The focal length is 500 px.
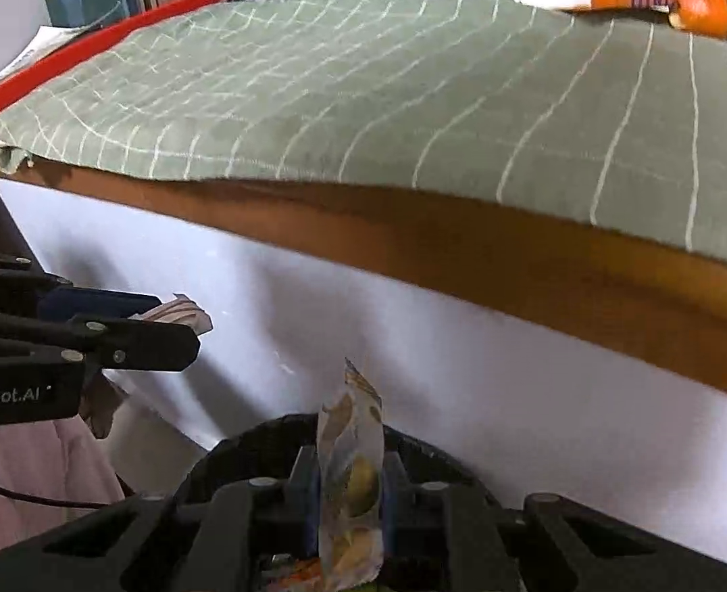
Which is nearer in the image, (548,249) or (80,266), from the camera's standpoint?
(548,249)

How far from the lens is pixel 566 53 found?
0.25 metres

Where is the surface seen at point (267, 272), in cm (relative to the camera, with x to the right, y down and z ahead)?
(-6.4, -1.6, 33.4)

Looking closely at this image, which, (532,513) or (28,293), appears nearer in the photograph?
(532,513)

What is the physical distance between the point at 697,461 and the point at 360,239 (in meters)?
0.20

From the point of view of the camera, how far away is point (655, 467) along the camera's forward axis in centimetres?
22.9

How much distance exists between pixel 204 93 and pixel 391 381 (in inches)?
8.66

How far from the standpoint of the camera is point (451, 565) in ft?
0.21

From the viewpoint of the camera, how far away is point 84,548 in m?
0.06

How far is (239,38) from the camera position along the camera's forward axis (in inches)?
15.85

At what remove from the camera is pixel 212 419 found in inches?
25.95

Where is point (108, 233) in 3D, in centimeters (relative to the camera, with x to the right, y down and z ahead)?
(-25.9, -6.8, 46.6)

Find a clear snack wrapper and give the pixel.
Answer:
[350, 482]

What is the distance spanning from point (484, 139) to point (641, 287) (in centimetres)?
7.1

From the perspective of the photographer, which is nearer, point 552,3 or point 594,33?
point 594,33

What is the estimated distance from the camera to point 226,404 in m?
0.58

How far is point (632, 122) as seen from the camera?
0.17 metres

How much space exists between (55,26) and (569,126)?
838mm
